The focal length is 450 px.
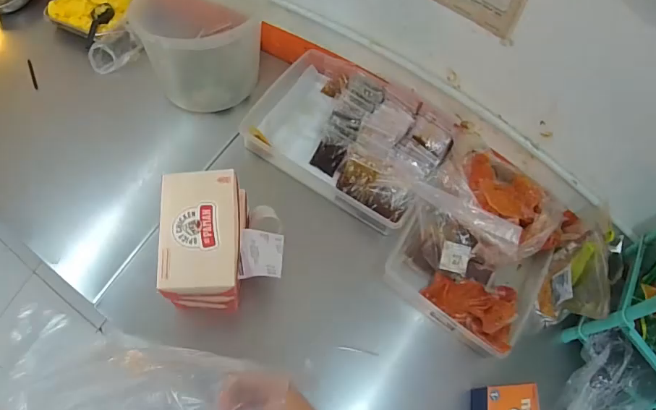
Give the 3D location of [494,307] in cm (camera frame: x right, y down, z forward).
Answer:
(31.3, 17.2, 76.1)

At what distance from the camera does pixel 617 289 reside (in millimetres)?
714

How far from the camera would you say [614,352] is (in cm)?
68.9

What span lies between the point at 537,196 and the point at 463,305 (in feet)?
0.900

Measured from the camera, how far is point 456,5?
65.6cm

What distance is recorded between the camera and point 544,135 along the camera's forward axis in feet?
2.502

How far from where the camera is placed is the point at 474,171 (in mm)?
842

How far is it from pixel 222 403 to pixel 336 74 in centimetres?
76.4

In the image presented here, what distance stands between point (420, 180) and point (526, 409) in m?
0.450

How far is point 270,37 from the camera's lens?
992mm

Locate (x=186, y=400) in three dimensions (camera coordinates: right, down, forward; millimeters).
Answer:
(-120, 173, 350)

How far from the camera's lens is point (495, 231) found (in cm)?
79.0

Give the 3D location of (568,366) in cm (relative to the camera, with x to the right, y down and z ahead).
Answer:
(50.8, 29.0, 76.7)

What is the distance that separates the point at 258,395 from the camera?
14.67 inches

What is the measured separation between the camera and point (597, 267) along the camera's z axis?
0.651m
